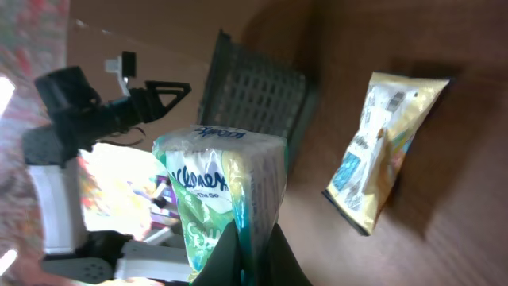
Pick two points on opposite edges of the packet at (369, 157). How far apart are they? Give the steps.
Real size ≈ 20.8 cm
Opposite edges: (341, 214), (410, 78)
Size in the image = √((410 − 341)² + (214 − 78)²) = 153 px
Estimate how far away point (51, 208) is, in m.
0.471
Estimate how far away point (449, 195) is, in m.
0.282
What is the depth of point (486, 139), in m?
0.261
